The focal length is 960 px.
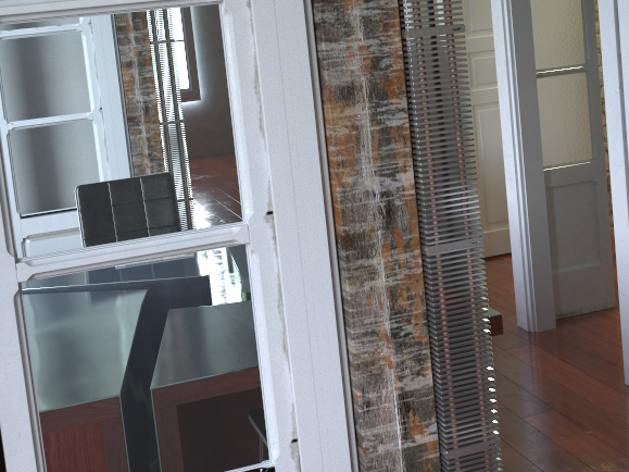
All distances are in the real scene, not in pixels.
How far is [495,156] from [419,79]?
4052mm

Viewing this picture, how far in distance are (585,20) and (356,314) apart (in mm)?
3090

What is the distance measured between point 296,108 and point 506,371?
2.65m

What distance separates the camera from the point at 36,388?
5.50ft

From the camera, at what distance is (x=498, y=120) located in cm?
565

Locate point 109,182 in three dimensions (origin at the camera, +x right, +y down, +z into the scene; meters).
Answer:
(-0.35, -0.09, 1.65)

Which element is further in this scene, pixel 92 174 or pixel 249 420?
pixel 249 420

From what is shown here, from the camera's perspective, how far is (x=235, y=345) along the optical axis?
177cm

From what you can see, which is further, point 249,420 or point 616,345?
point 616,345

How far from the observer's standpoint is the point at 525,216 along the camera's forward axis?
4385 mm

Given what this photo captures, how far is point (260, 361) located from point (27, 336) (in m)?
0.41

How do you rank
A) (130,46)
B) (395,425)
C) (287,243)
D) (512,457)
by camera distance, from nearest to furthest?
1. (130,46)
2. (287,243)
3. (395,425)
4. (512,457)

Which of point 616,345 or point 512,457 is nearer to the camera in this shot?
point 512,457

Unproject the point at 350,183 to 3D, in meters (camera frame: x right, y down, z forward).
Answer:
(0.06, -0.10, 1.74)

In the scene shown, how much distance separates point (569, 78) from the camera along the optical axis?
14.6 feet

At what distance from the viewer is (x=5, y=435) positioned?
1.66 meters

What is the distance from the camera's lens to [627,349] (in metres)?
3.78

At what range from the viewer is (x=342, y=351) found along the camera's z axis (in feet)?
5.99

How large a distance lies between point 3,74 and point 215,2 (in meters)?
0.38

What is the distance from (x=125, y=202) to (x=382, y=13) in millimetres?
567

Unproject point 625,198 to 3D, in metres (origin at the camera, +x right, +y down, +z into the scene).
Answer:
(1.15, -0.14, 3.60)

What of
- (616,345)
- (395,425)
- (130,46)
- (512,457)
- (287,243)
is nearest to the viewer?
(130,46)

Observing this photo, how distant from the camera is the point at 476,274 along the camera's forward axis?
1828mm
